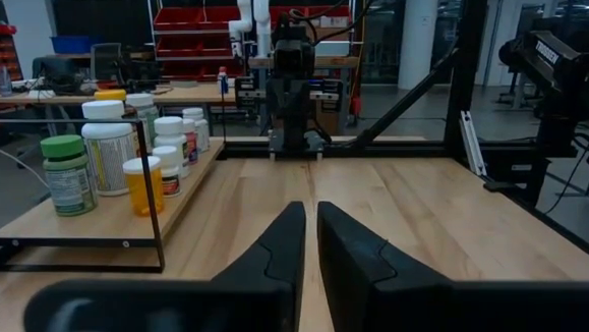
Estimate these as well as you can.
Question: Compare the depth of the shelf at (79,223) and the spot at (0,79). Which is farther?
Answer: The spot at (0,79).

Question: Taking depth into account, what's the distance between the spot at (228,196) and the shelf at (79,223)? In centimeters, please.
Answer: 23.2 centimeters.

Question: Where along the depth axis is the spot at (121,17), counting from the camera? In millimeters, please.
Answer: 4554 millimeters.

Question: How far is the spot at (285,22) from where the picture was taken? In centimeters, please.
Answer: 58.5 centimeters.

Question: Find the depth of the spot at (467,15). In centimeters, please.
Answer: 66.9 centimeters.

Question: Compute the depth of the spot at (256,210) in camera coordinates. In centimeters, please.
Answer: 52.3 centimeters.

